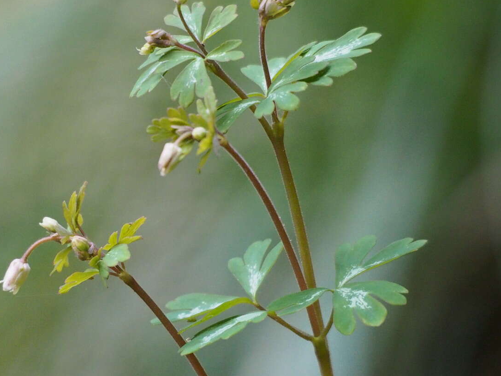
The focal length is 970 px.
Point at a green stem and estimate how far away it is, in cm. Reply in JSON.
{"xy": [297, 222], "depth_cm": 15.3}
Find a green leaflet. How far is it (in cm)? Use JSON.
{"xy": [205, 309], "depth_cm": 16.8}
